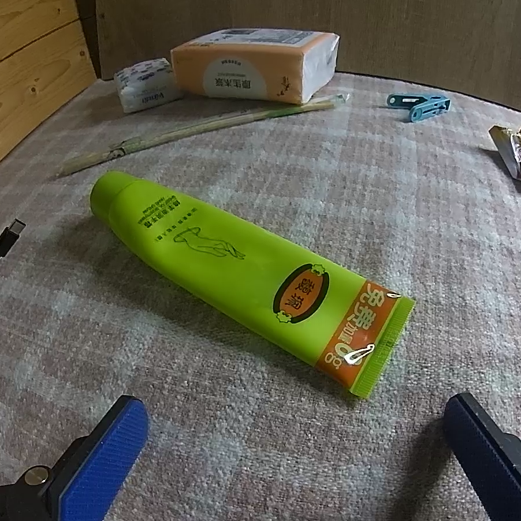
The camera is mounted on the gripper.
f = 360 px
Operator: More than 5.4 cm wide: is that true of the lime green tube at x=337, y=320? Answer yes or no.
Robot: No.
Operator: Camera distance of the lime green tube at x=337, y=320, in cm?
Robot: It's roughly 12.2 cm from the lens.
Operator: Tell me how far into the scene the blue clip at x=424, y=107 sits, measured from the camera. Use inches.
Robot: It's 8.7 in away.
